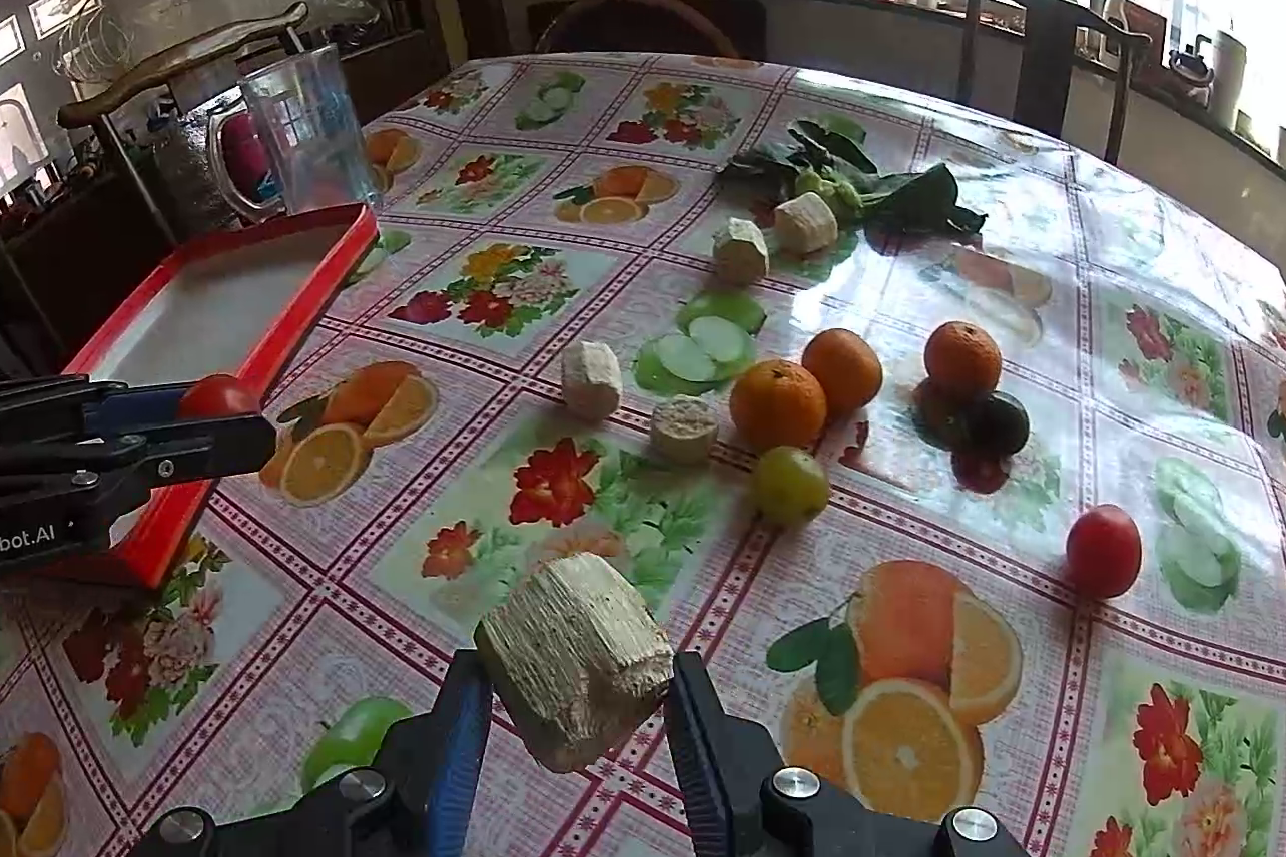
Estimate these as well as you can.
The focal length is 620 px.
Suppose I mirror this picture across its vertical axis. Would the tomato at column 219, row 398 then appear on the left or right?
=> right
Suppose a robot labels objects in order along a horizontal pass, and the dark plum at column 996, row 421 gets an earlier label than the green fruit at column 790, row 484. Did it start at the left or right?
=> right
Should I tell a person facing the camera to turn to their right from the green fruit at column 790, row 484 to find the tomato at column 219, row 398?
=> yes
Suppose a hand passes sideways just in front of the lens, blocking the pale beige sugarcane chunk at column 575, row 659 earlier than the dark plum at column 996, row 421. From which side, right or left, did it enter?
=> left
